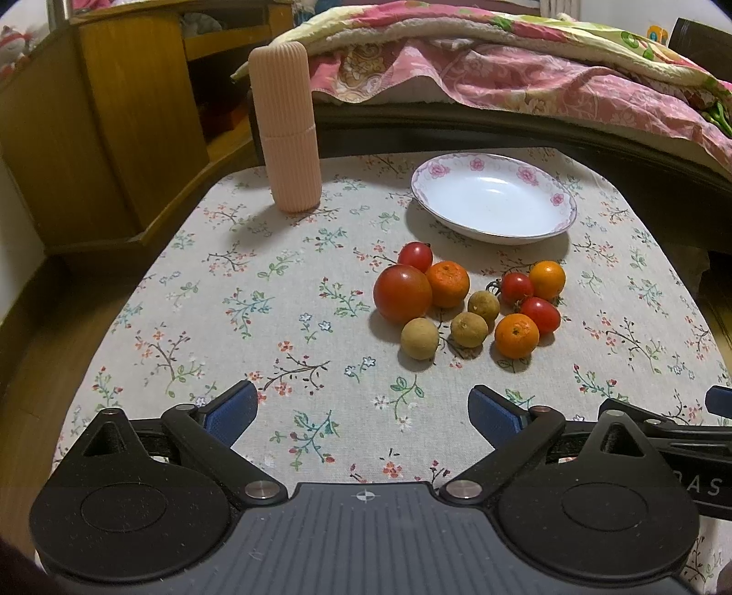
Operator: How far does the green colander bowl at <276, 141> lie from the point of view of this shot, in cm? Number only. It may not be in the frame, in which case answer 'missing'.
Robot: missing
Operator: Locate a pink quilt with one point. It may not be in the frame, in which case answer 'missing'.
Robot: <525, 68>
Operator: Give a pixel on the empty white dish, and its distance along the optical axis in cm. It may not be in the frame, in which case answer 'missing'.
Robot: <494, 197>, 35.6 centimetres
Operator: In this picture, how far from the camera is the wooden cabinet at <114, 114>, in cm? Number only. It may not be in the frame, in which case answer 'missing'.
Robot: 43.9
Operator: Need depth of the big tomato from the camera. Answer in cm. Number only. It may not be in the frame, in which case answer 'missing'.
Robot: 23.1
